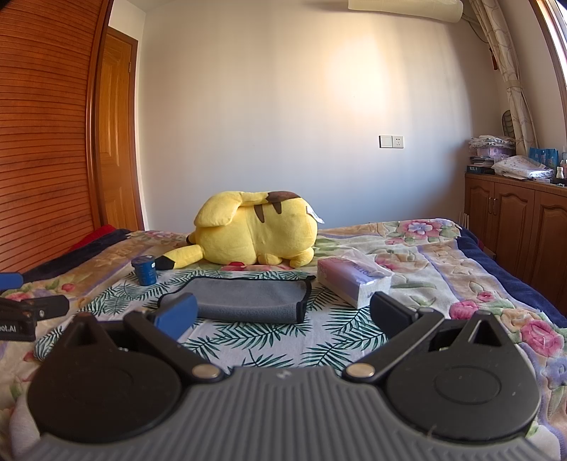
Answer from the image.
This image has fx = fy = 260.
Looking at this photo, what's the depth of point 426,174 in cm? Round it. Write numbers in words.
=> one hundred fifty-six centimetres
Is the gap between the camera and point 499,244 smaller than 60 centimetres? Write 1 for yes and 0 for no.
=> 0
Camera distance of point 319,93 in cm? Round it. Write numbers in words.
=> one hundred fifty-three centimetres
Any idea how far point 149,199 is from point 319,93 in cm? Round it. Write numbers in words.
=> one hundred fifty centimetres
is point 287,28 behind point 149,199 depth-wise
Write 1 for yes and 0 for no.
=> 0
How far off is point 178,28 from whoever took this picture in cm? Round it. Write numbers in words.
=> one hundred fifty centimetres
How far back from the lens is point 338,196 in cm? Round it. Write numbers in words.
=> one hundred sixty-nine centimetres
